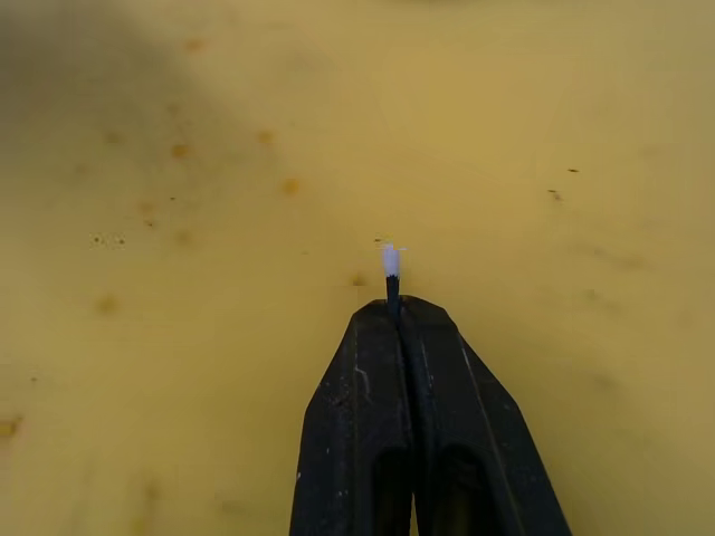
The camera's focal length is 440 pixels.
**Question:** Could you estimate how far the match at (391, 268) is from the camera? In inches, please. Format: JSON
**Answer:** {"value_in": 4.2}

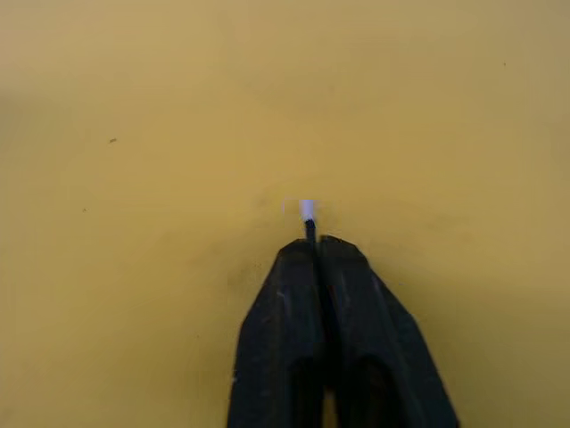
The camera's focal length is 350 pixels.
**Question:** Could you estimate how far the spot at (387, 202) is from the camera? In inches, please. Format: JSON
**Answer:** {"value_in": 4.5}

